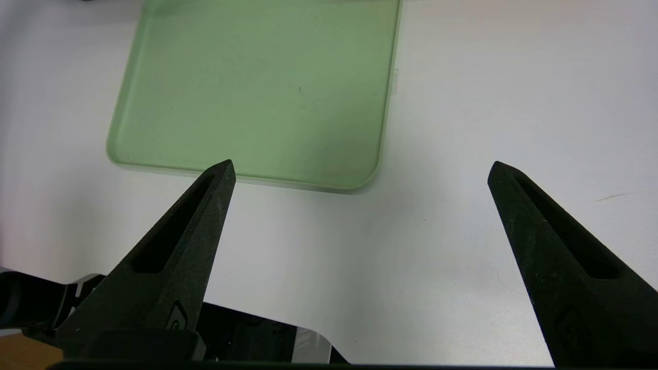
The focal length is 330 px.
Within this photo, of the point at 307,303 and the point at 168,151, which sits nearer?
the point at 307,303

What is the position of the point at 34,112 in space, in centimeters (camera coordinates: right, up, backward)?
(-48.1, 12.1, -53.5)

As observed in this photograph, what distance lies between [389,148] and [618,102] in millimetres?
204

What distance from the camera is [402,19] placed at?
370mm

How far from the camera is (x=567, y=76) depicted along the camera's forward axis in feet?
1.012

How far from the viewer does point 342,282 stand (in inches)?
13.15

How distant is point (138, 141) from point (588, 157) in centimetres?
51.8

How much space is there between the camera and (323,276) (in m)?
0.341

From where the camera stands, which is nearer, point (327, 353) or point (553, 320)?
point (553, 320)

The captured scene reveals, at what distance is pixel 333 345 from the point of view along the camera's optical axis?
1.065ft

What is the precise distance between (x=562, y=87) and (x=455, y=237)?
17.2 cm

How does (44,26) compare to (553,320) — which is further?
(44,26)

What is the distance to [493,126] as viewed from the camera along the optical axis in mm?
319

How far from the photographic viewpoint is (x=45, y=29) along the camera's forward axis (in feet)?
1.868

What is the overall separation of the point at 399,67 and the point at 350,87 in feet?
0.186

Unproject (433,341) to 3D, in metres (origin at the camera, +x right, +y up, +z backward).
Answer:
(0.091, -0.140, -0.299)

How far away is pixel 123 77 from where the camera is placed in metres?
0.473

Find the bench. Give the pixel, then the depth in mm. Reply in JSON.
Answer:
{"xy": [513, 77], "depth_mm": 323}
